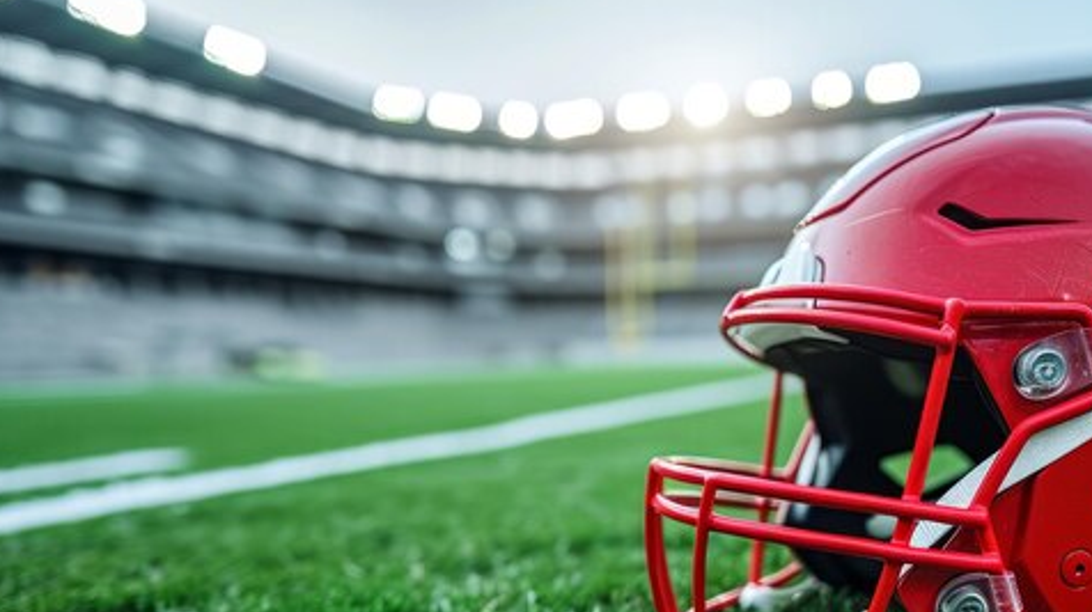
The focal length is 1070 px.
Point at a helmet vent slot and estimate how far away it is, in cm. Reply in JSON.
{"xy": [989, 221], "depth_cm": 48.0}
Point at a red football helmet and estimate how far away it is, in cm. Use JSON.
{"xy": [1033, 404], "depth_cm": 45.9}
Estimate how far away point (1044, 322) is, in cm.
45.5
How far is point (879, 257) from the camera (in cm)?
48.2
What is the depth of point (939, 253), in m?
0.47
